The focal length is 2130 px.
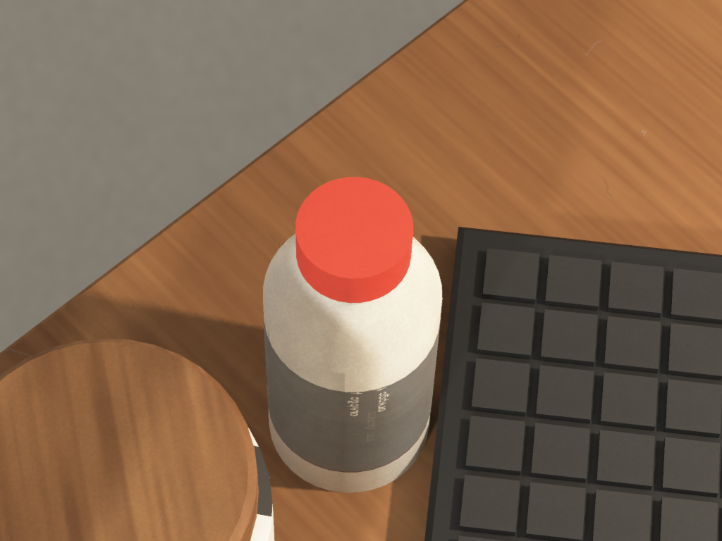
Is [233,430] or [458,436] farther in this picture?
[458,436]

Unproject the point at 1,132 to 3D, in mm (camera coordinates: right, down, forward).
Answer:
(-256, -99, 1516)

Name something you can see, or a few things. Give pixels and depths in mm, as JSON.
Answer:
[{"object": "bottle", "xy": [351, 338], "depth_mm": 554}]

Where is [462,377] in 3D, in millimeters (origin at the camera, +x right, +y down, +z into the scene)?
(30, 32, 633)

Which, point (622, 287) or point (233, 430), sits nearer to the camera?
point (233, 430)

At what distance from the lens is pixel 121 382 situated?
0.499 meters

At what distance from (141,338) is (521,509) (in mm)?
130

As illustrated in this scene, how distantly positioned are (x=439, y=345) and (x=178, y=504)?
0.185m

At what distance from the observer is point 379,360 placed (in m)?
0.560

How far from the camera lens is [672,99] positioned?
70.0 cm

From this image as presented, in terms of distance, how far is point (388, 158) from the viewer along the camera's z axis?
2.255 feet

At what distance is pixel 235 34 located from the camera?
5.121 feet

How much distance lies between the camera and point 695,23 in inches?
28.16

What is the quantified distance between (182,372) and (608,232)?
215mm

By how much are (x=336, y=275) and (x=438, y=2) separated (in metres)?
1.064

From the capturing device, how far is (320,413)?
0.586m

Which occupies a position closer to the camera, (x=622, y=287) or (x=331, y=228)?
(x=331, y=228)

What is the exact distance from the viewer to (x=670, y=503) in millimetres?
611
